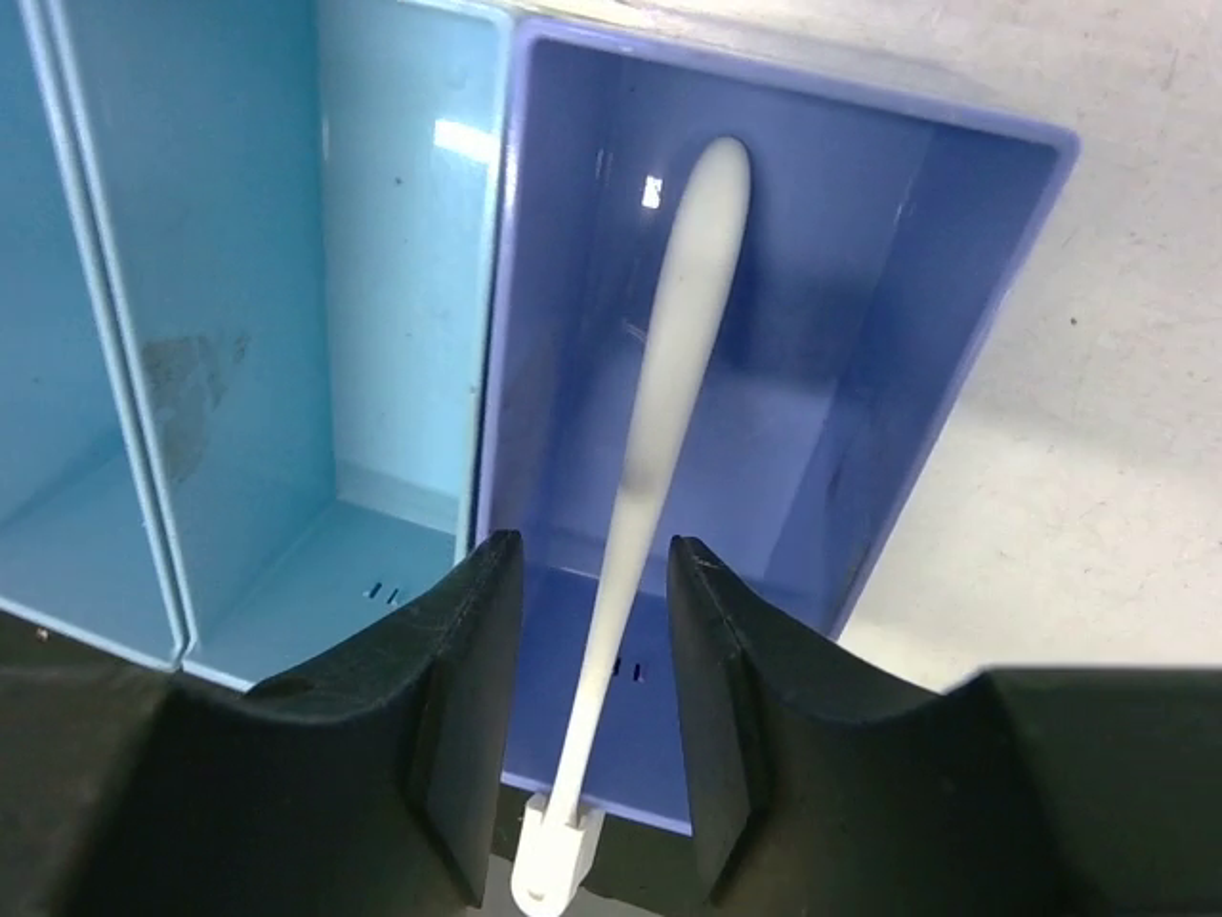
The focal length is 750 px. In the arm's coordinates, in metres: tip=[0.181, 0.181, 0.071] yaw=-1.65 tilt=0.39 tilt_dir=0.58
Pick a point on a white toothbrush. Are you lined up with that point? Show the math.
White toothbrush: pixel (558, 841)
Going straight down, the gripper lands at: (619, 483)
Error right in the picture ≈ -0.004 m
Error up in the picture ≈ -0.077 m
Picture right, in the arm's axes = (cos(yaw), sin(yaw)) = (cos(-1.65), sin(-1.65)) = (-0.079, -0.997)
Picture up, in the arm's axes = (-sin(yaw), cos(yaw)) = (0.997, -0.079)
Move = error right · picture right + error up · picture up = -0.004 · (-0.079, -0.997) + (-0.077) · (0.997, -0.079) = (-0.076, 0.010) m
Goal = tip + move = (0.181, 0.181) + (-0.076, 0.010) = (0.105, 0.191) m
Distance to move = √((-0.076)² + 0.010²) = 0.077 m
Lined up (within 0.02 m)? 0.077 ≥ 0.02, so no
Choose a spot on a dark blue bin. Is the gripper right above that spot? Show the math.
Dark blue bin: pixel (898, 205)
Going straight down, the gripper lands at: (619, 483)
Error right in the picture ≈ 0.052 m
Error up in the picture ≈ 0.055 m
Picture right, in the arm's axes = (cos(yaw), sin(yaw)) = (cos(-1.65), sin(-1.65)) = (-0.079, -0.997)
Picture up, in the arm's axes = (-sin(yaw), cos(yaw)) = (0.997, -0.079)
Move = error right · picture right + error up · picture up = 0.052 · (-0.079, -0.997) + 0.055 · (0.997, -0.079) = (0.051, -0.056) m
Goal = tip + move = (0.181, 0.181) + (0.051, -0.056) = (0.232, 0.125) m
Distance to move = √(0.051² + (-0.056)²) = 0.076 m
Lined up (within 0.02 m)? 0.076 ≥ 0.02, so no
